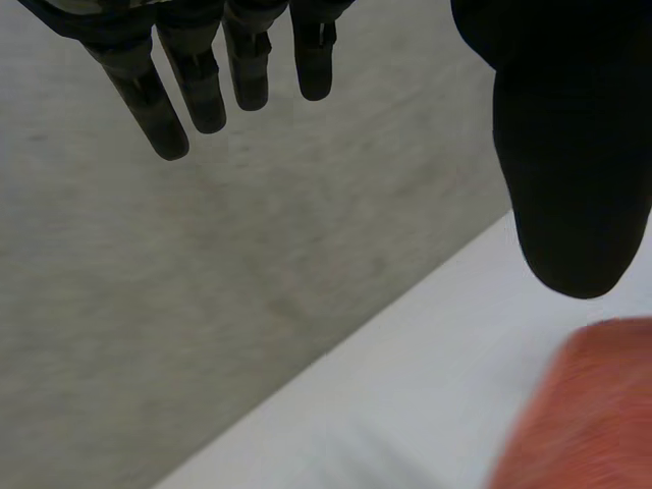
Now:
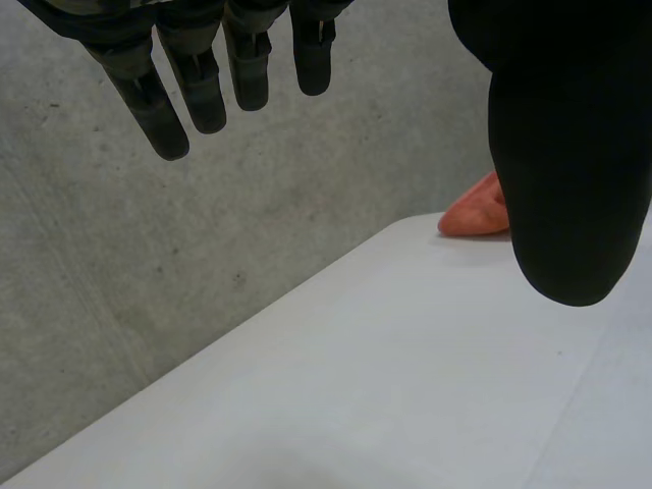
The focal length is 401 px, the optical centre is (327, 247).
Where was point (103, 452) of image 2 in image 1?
[277, 431]
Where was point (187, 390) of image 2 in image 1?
[345, 374]
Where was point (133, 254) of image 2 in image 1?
[280, 245]
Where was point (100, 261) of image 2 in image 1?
[252, 254]
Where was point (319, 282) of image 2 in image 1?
[461, 261]
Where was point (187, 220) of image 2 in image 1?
[324, 209]
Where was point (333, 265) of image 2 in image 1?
[473, 242]
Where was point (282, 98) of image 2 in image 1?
[403, 73]
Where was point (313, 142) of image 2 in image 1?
[438, 114]
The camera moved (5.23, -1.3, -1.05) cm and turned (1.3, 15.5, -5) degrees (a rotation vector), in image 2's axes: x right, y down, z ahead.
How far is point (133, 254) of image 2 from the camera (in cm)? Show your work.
In image 1: (280, 245)
Lens distortion: small
With the camera's turn undone = (280, 245) rotated by (-1.3, -15.5, 5) degrees = (164, 245)
Parallax in x = 164 - 133 = 31 px
Pixels from centre = 164 - 327 = -163 px
Depth = (focal length × move right - pixels from centre × move ahead) / parallax = (401 × 5.23 - (-163) × (-1.05)) / 31 = (2097.23 - 171.15) / 31 = 1926.08 / 31 = 62.1 cm
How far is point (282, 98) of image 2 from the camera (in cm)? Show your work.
In image 1: (403, 73)
Lens distortion: small
With the camera's turn undone = (403, 73) rotated by (-1.3, -15.5, 5) degrees = (308, 89)
Parallax in x = 308 - 282 = 26 px
Pixels from centre = 308 - 327 = -19 px
Depth = (focal length × move right - pixels from centre × move ahead) / parallax = (401 × 5.23 - (-19) × (-1.05)) / 26 = (2097.23 - 19.95) / 26 = 2077.28 / 26 = 79.9 cm
